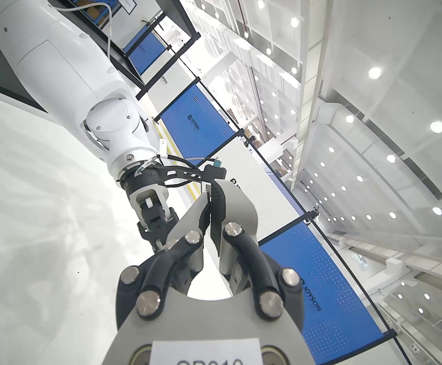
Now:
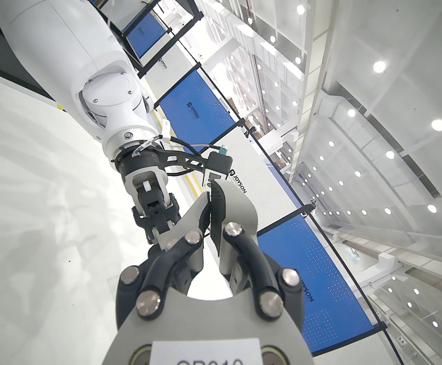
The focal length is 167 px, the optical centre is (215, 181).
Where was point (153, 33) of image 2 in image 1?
[154, 49]
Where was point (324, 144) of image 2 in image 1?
[324, 150]
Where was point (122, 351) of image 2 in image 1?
on the gripper
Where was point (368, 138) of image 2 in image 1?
[368, 143]
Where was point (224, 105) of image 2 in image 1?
[223, 116]
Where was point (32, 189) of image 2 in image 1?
[44, 203]
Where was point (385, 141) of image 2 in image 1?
[385, 145]
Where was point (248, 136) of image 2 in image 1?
[248, 145]
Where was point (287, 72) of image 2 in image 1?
[284, 82]
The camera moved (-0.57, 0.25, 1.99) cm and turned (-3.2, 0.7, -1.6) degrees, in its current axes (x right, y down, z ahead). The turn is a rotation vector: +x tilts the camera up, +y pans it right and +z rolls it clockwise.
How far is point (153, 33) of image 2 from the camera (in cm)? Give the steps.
In image 1: (154, 49)
Lens distortion: too large to triangulate
Depth by eye ≈ 219.3 cm
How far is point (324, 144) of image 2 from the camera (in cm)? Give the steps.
In image 1: (324, 150)
Lens distortion: too large to triangulate
Depth by eye ≈ 505.4 cm
